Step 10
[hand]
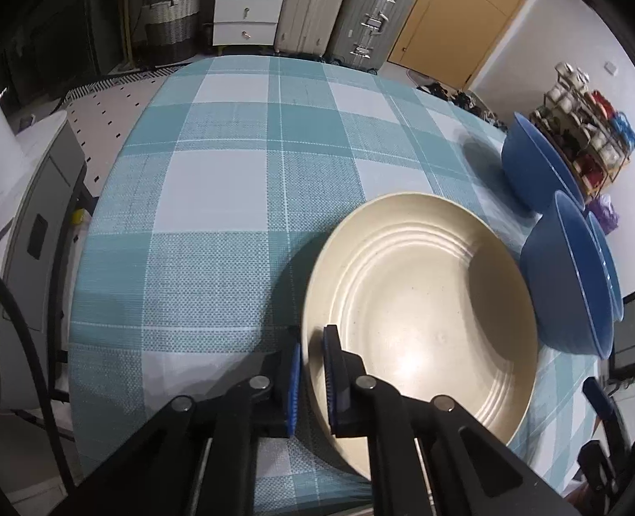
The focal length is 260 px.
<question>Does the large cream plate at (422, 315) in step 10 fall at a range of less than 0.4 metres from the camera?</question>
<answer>Yes.</answer>
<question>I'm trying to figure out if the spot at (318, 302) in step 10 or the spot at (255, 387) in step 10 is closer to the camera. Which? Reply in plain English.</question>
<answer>Looking at the spot at (318, 302) in step 10 and the spot at (255, 387) in step 10, what sits nearer the lens is the spot at (255, 387) in step 10.</answer>
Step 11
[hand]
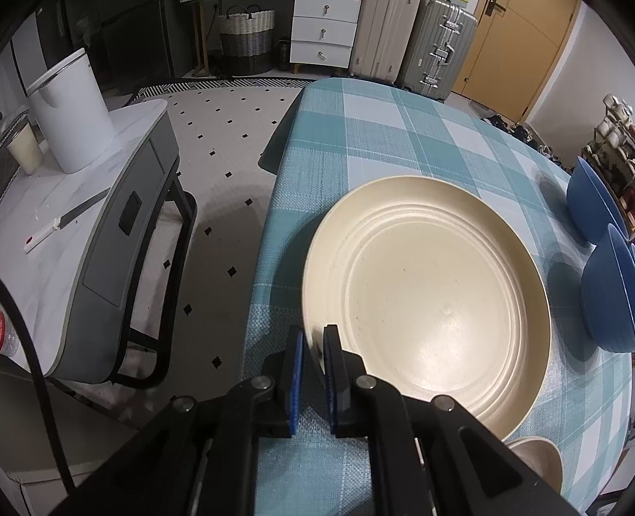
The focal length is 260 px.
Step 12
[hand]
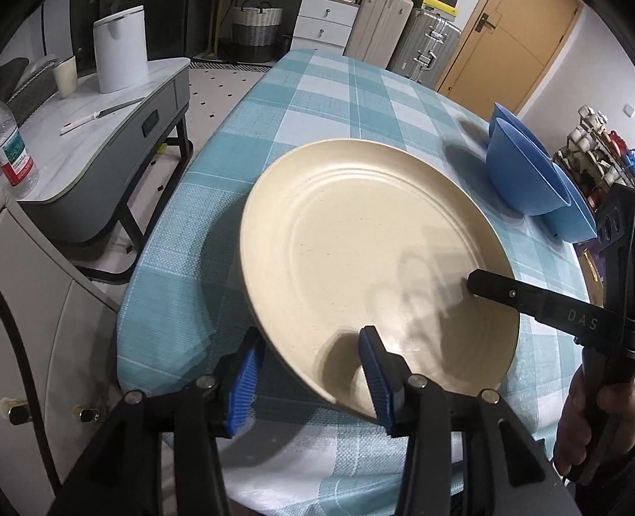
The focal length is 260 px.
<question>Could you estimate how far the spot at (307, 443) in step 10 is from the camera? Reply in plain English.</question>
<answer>The distance between the camera and the spot at (307, 443) in step 10 comes out to 0.109 metres.</answer>
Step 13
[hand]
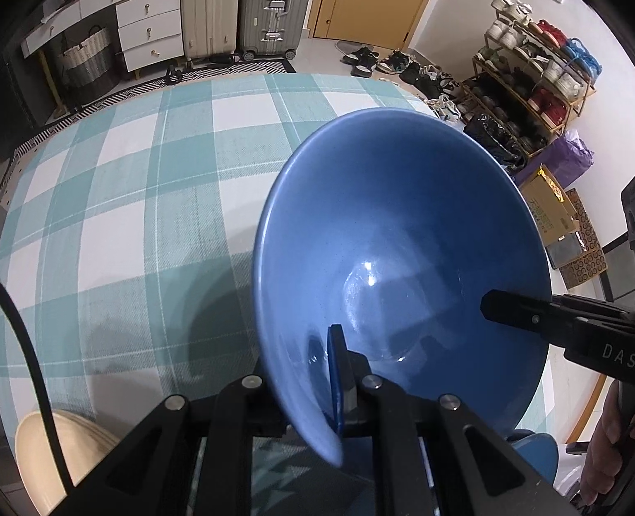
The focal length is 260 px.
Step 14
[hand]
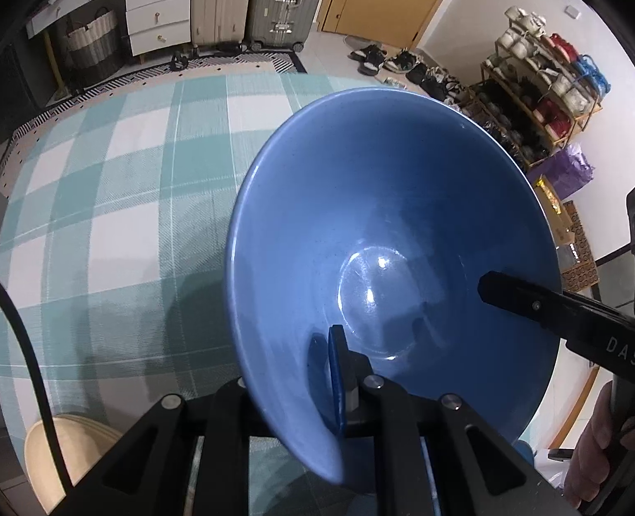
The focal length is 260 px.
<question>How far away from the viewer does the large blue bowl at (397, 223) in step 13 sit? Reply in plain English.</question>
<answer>From the lens, the large blue bowl at (397, 223) in step 13 is about 0.160 metres away.</answer>
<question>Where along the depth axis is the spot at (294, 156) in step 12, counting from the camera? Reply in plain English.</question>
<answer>Looking through the camera, the spot at (294, 156) in step 12 is about 0.160 metres away.</answer>
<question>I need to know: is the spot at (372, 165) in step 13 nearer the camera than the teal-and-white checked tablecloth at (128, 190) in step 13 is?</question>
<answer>Yes.</answer>
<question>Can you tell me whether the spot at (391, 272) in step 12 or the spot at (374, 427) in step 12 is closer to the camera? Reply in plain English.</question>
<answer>The spot at (391, 272) in step 12 and the spot at (374, 427) in step 12 differ in depth, and the closer of them is the spot at (374, 427) in step 12.</answer>
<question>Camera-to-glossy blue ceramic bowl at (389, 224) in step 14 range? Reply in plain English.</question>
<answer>By my estimate, the glossy blue ceramic bowl at (389, 224) in step 14 is 0.155 metres from the camera.</answer>
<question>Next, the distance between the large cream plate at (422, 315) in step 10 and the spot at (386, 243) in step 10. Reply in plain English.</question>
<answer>A straight line from the large cream plate at (422, 315) in step 10 to the spot at (386, 243) in step 10 would be 0.053 metres long.</answer>
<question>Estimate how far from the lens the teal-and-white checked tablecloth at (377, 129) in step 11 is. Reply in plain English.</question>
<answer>Measured from the camera, the teal-and-white checked tablecloth at (377, 129) in step 11 is 0.256 metres away.</answer>
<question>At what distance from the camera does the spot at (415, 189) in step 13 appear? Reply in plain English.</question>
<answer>The depth of the spot at (415, 189) in step 13 is 0.148 metres.</answer>
